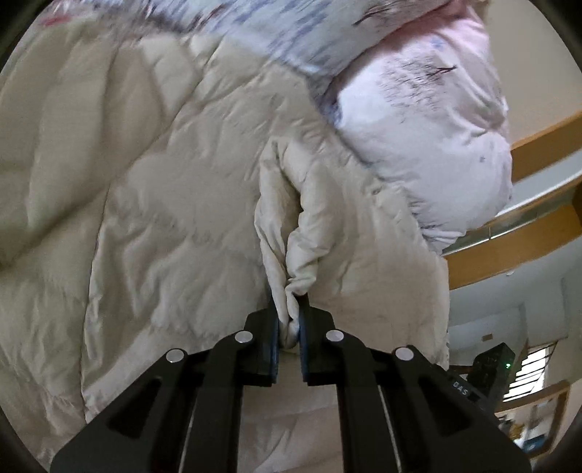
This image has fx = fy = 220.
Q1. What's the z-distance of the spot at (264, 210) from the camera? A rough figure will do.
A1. 13 cm

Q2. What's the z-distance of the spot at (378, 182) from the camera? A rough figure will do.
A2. 30 cm

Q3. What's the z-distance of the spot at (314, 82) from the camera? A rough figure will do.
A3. 22 cm

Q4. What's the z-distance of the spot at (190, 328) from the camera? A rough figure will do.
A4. 9 cm

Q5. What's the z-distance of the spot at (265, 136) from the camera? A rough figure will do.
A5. 16 cm

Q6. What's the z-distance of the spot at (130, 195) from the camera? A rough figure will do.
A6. 8 cm

